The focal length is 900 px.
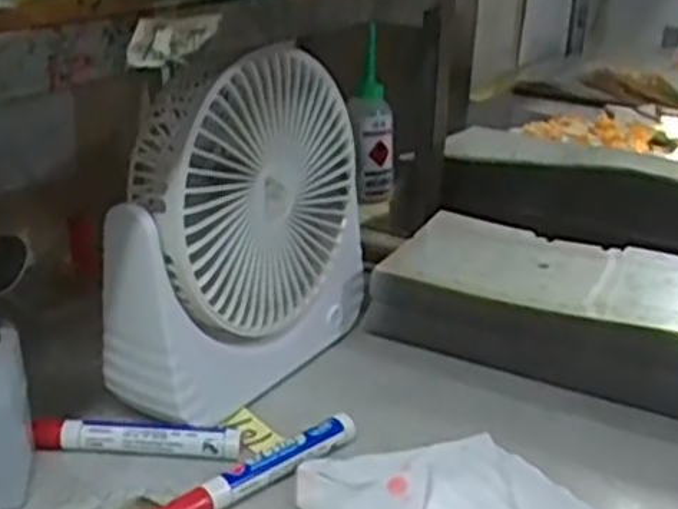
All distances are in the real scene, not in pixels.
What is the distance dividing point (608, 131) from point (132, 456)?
1020 millimetres

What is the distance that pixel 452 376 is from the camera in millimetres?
592

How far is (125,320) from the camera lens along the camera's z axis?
0.483m

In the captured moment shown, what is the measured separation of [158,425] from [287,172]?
16.2 centimetres

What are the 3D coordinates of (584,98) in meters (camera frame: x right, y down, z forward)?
(0.434, -0.277, 1.593)

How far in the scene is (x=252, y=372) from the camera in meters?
0.531

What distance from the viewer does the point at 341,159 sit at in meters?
0.583

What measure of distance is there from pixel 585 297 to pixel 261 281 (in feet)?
0.663

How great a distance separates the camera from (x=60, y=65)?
1.140 feet

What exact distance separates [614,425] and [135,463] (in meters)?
0.280

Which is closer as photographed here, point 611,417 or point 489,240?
point 611,417

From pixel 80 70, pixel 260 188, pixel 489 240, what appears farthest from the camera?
pixel 489 240

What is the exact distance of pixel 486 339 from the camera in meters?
0.590

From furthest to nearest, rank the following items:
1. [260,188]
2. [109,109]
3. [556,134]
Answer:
[556,134] > [109,109] > [260,188]

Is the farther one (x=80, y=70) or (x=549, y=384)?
(x=549, y=384)

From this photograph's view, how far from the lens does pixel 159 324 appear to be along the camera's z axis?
0.474 metres

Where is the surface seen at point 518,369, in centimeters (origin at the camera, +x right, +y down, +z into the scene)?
(11.8, 7.6, 59.2)

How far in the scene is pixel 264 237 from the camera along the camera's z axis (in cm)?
53.0

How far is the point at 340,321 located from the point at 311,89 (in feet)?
0.537

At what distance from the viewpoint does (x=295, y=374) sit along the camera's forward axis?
57.1 centimetres

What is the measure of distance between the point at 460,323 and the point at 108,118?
1.208 feet

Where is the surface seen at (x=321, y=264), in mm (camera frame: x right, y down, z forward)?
(-11, 6, 579)

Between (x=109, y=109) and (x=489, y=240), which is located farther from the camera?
(x=109, y=109)
